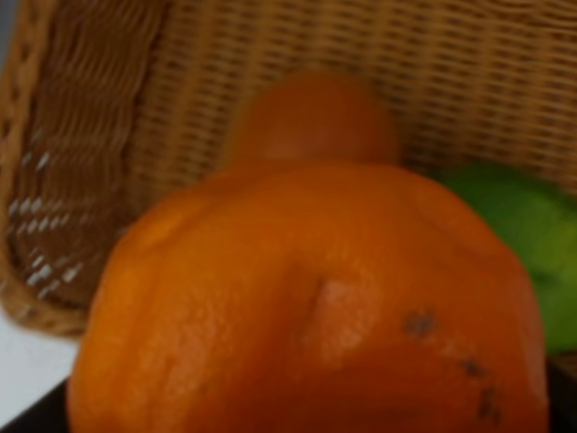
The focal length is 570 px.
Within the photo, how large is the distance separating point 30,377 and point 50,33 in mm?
133

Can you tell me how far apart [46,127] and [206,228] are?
0.478ft

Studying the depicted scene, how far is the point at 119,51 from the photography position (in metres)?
0.224

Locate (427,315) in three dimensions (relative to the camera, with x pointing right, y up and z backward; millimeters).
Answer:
(19, -13, -76)

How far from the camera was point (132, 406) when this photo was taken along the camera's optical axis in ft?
0.238

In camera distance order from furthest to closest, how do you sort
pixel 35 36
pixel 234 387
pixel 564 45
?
pixel 564 45, pixel 35 36, pixel 234 387

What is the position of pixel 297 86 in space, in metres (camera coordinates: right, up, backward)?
(0.003, 0.050, -0.219)

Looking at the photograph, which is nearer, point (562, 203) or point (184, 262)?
point (184, 262)

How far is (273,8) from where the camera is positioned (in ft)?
0.833

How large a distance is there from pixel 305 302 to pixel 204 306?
14 millimetres

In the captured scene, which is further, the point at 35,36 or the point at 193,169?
the point at 193,169

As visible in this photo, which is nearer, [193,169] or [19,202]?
[19,202]

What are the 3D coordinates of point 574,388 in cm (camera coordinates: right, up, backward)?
(5.4, -3.2, -10.7)

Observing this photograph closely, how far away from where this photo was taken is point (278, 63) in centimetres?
25.5

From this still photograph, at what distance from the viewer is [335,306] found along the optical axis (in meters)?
0.076

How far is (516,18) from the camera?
0.822ft

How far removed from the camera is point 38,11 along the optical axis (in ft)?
0.635

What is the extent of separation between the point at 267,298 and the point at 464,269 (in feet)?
0.096

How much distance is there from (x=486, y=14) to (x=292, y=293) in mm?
218

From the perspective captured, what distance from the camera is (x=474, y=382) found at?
76 millimetres

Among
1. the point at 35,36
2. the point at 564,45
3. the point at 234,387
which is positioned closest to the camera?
the point at 234,387

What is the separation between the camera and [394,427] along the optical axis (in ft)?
0.254

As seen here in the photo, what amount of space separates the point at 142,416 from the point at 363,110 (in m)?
0.163
